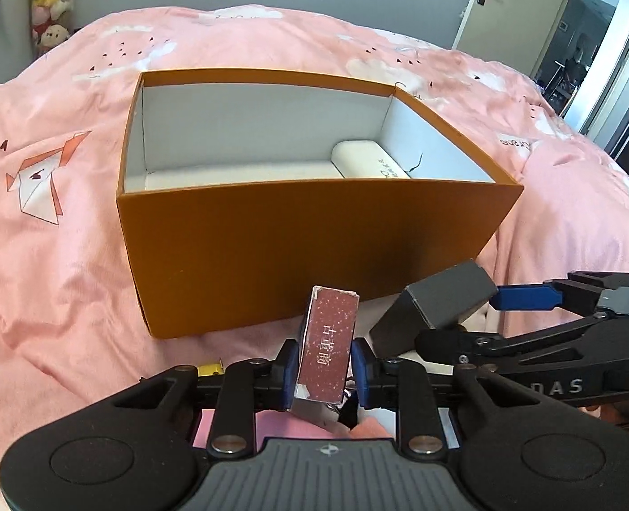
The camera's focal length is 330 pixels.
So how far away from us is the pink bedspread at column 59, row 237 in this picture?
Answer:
Approximately 23.2cm.
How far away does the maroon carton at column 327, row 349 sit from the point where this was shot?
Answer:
Approximately 14.3cm.
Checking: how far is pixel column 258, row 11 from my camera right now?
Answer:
Approximately 86.2cm.
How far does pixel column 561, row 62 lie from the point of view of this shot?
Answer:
Approximately 301.7cm.
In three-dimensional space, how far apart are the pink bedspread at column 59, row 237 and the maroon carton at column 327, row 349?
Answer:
Approximately 25.6cm.
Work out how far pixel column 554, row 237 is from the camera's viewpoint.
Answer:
Approximately 27.1cm.
